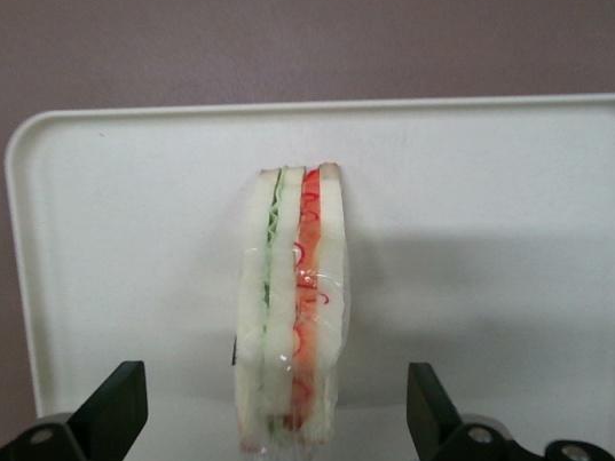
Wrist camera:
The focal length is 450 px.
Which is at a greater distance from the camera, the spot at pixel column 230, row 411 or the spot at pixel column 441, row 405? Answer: spot at pixel column 230, row 411
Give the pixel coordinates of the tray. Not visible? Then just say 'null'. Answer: column 515, row 233
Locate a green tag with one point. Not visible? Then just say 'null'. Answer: null
